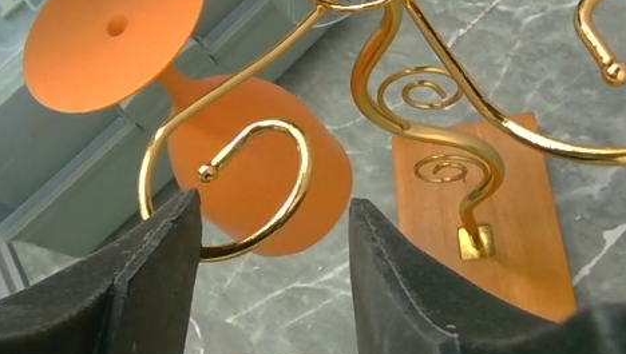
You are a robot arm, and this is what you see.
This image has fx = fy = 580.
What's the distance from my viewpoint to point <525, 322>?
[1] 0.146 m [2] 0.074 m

[2]

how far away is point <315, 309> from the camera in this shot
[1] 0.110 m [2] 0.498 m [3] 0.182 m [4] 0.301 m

[2]

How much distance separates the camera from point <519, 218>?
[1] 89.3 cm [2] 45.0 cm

[2]

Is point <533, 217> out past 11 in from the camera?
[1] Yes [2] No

[1]

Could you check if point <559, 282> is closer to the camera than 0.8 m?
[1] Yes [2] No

[1]

